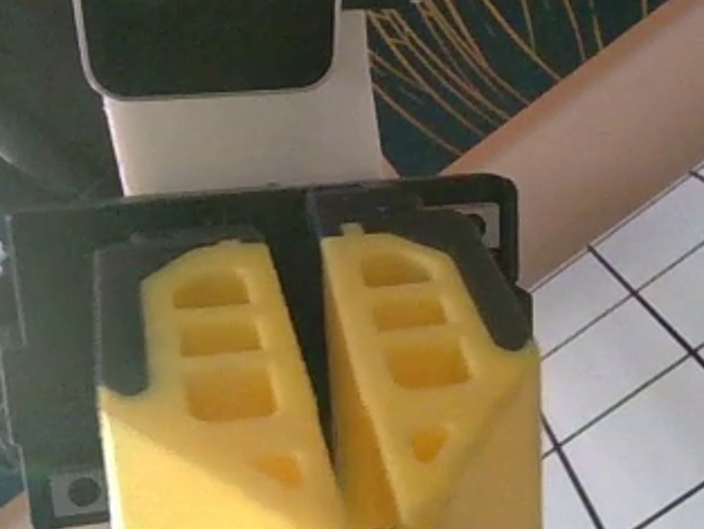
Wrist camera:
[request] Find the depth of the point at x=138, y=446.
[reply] 10.2 cm
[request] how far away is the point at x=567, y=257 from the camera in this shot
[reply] 78.7 cm
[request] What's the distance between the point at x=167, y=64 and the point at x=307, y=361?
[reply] 5.7 cm
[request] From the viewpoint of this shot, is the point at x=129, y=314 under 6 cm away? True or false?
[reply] False
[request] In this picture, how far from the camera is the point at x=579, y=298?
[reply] 67.1 cm
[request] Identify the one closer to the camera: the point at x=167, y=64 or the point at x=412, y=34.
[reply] The point at x=167, y=64
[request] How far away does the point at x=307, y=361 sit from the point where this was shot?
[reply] 15.5 cm
